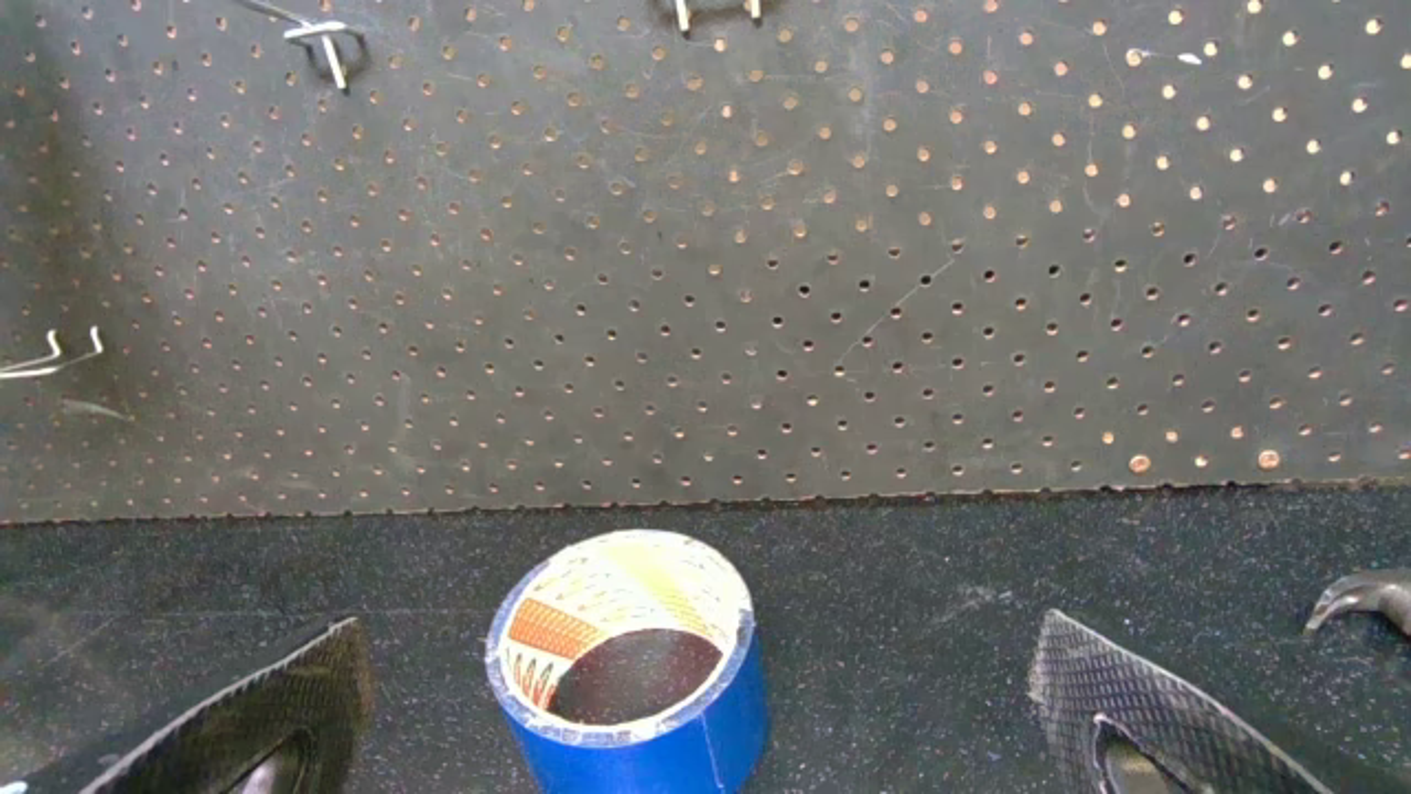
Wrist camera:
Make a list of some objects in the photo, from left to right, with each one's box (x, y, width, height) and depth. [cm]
- black pegboard: [0, 0, 1411, 521], 32.7 cm
- blue tape roll: [485, 529, 282, 265], 21.4 cm

